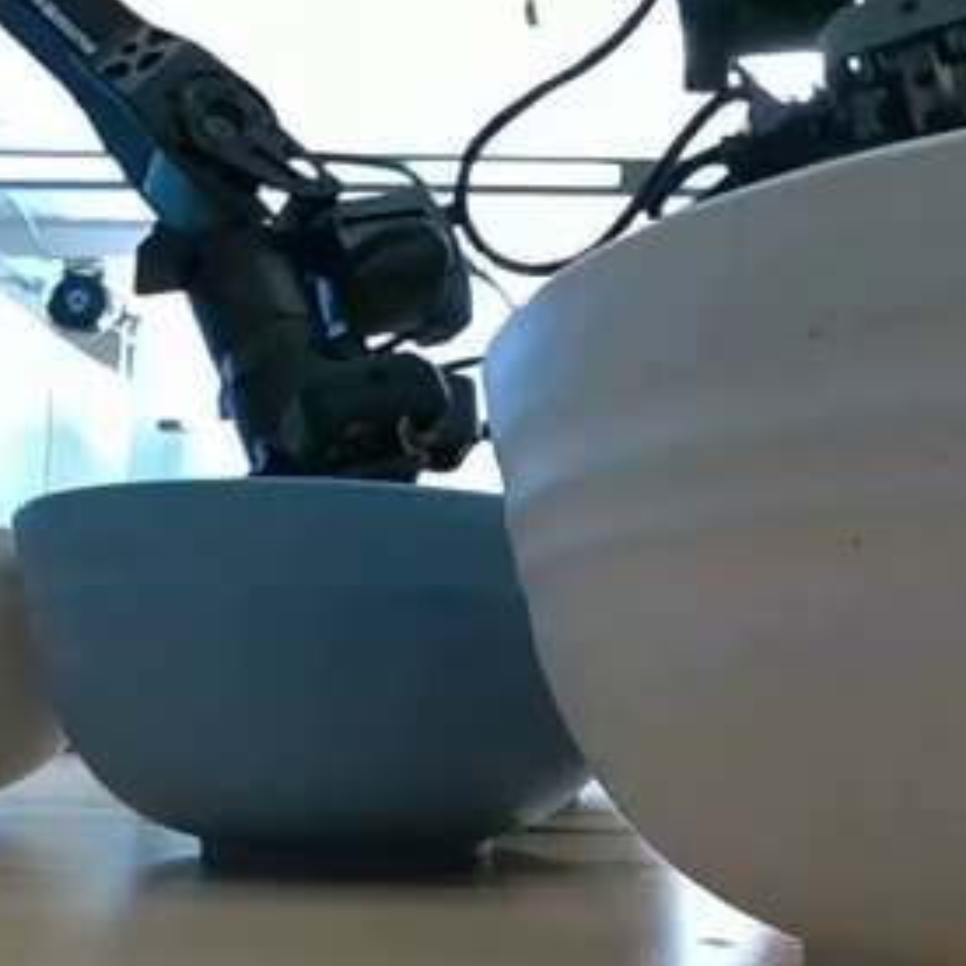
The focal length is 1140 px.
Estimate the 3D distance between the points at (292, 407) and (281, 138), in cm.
15.2
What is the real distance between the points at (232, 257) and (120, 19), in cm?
11.3
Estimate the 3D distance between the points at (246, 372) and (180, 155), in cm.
9.9
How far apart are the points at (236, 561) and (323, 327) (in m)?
0.127
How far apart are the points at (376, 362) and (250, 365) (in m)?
0.085
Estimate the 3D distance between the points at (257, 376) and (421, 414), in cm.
8.3
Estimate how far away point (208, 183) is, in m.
0.508
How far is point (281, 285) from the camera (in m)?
0.519
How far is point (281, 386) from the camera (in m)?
0.504
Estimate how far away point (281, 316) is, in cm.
51.3
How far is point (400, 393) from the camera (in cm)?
45.0
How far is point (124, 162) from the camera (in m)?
0.537
